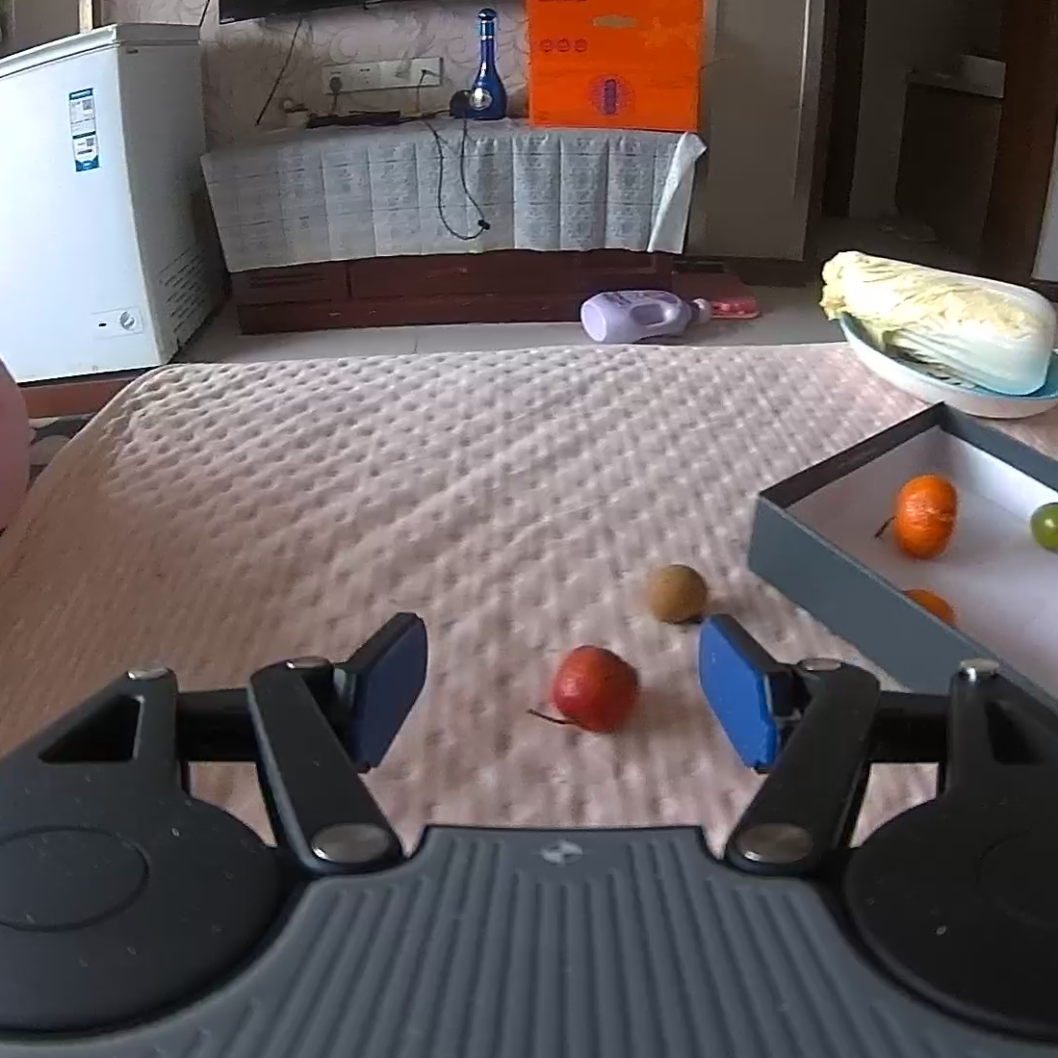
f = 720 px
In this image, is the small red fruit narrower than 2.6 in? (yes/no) yes
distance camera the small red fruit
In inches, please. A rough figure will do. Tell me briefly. 9 in.
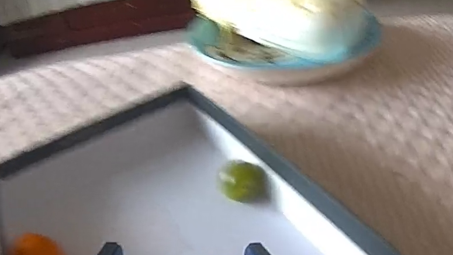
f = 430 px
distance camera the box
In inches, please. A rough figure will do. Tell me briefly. 9 in.
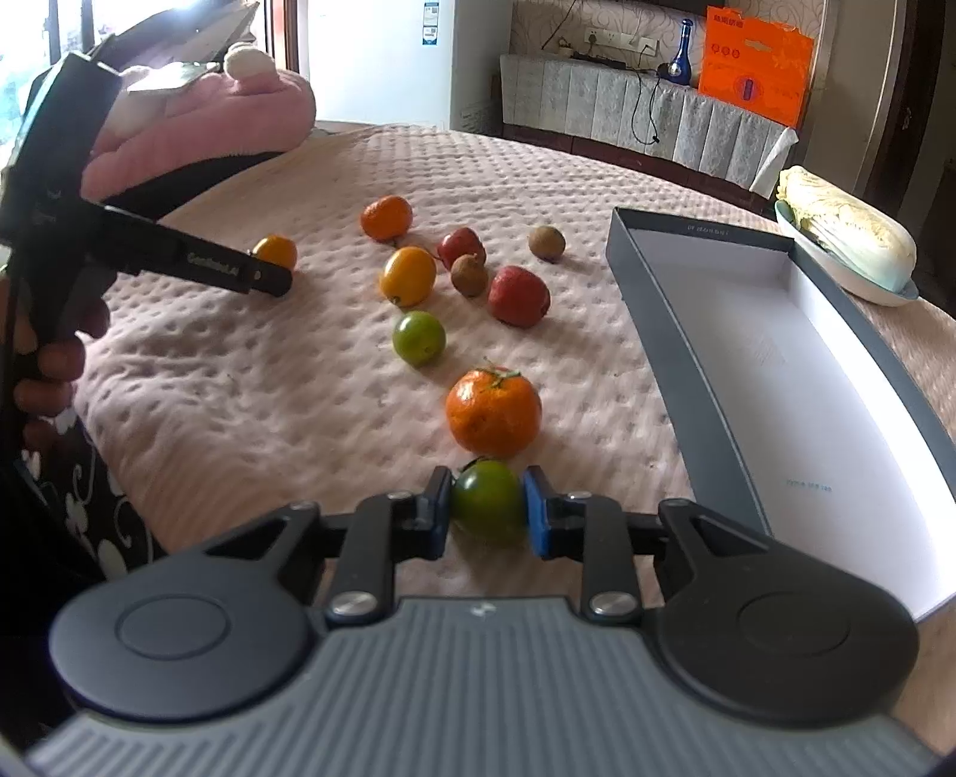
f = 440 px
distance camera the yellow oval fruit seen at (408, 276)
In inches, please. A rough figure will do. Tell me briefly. 10 in.
